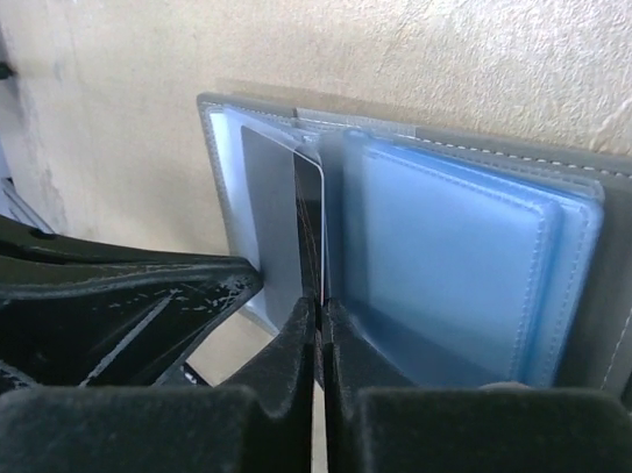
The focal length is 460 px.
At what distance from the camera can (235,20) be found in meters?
0.167

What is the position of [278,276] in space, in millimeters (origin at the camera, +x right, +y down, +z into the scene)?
(-14, 15, 175)

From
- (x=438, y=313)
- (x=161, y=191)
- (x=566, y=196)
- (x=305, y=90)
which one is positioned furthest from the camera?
(x=161, y=191)

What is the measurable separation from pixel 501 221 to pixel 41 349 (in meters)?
0.151

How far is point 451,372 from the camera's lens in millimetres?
120

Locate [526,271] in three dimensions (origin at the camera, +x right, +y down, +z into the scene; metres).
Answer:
(0.043, 0.007, 0.092)

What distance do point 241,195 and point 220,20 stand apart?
6.5 cm

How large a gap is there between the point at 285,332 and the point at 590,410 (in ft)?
0.269

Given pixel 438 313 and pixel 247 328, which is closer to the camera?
pixel 438 313

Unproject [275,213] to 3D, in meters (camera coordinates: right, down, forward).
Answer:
(-0.014, -0.008, 0.161)

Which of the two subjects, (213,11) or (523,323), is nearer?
(523,323)

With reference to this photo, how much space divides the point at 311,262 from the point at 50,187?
424mm

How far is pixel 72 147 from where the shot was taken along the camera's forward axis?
367mm

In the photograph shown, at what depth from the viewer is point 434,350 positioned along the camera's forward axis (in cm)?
12.3

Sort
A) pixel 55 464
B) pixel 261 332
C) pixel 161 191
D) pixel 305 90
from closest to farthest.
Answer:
1. pixel 55 464
2. pixel 305 90
3. pixel 261 332
4. pixel 161 191

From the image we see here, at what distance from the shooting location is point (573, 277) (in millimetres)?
87

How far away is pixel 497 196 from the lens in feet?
0.304

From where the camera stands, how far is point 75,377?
0.535ft

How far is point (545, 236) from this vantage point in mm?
86

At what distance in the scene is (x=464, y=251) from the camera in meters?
0.104

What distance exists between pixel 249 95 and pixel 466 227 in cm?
10.5

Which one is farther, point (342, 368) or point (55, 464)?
point (342, 368)

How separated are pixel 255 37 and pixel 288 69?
20mm
